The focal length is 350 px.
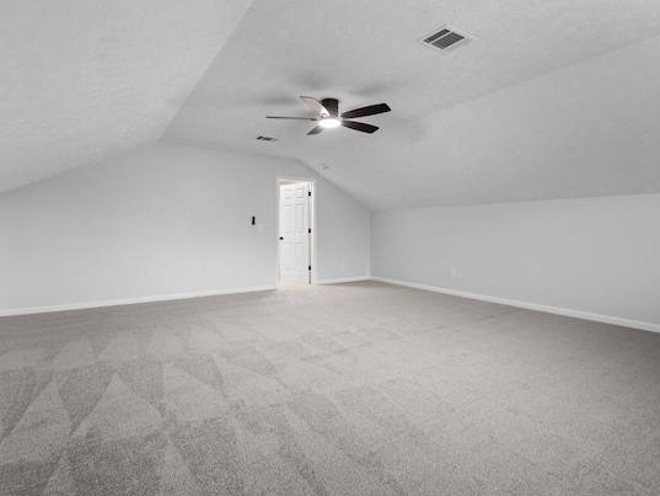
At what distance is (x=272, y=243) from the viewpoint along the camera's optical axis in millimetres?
6614

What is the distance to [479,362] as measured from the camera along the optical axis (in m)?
3.09

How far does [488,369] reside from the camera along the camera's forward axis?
293cm

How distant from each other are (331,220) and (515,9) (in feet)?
17.5

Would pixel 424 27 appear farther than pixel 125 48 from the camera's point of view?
Yes

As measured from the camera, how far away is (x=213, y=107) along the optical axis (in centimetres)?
391

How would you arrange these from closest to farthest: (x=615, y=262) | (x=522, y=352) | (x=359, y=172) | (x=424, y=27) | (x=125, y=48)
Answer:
(x=125, y=48) → (x=424, y=27) → (x=522, y=352) → (x=615, y=262) → (x=359, y=172)

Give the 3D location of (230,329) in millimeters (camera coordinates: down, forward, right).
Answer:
(937, 3957, -1157)

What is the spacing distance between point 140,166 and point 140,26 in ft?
13.0

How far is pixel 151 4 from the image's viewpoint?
1.69 metres

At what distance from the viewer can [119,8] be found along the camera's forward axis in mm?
1595

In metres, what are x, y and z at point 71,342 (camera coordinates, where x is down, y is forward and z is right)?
(0.96, 3.40, -2.62)

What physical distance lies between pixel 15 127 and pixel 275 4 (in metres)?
2.08

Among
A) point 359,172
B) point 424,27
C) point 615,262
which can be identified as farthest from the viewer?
point 359,172

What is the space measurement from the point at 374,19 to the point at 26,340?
14.5 ft

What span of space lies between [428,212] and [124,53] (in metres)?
5.54

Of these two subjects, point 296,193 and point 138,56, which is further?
point 296,193

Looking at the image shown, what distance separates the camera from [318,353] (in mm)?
3224

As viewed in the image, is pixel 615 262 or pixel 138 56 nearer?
pixel 138 56

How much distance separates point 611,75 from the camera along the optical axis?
2964 millimetres

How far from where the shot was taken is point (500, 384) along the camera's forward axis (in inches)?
105

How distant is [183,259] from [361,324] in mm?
3299

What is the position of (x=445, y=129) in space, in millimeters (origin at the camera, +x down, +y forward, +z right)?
(-1489, 4406, 1447)
